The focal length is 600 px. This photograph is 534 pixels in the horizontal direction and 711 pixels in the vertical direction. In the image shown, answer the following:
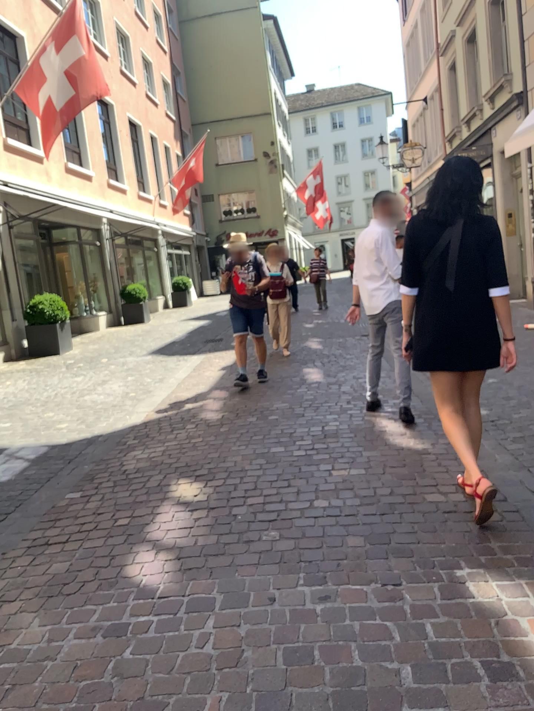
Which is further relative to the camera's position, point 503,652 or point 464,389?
point 464,389

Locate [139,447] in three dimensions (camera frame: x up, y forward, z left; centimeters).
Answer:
(-72, 459, 99)

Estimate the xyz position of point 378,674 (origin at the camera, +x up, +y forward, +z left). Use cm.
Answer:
(-100, 185, -34)

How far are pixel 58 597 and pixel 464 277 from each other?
2299 millimetres

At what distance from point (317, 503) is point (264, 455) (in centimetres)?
96

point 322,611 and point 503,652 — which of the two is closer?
point 503,652

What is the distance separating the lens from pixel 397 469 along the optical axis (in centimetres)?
359

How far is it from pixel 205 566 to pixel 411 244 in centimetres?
178

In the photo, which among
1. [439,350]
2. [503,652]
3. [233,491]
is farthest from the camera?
[233,491]

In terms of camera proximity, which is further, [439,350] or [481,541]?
[439,350]

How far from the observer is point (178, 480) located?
12.3 feet

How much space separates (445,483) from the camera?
10.9 ft

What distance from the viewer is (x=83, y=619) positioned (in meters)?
2.32

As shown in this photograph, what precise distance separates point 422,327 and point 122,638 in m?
1.89

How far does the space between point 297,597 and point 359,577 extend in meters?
0.28

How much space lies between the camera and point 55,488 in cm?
387

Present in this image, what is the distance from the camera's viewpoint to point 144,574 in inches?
102

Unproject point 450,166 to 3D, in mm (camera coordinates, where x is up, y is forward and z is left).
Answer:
(872, 2785, -851)

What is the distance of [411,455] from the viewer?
3.83m

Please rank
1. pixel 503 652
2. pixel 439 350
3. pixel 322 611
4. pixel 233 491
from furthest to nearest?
pixel 233 491, pixel 439 350, pixel 322 611, pixel 503 652

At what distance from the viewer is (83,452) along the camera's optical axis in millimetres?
4582

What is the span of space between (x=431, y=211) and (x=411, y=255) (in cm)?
23

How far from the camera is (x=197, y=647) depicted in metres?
2.06
